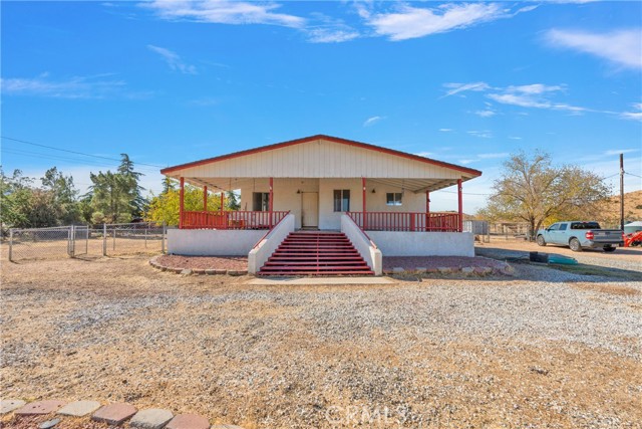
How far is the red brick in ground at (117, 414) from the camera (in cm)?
269.1
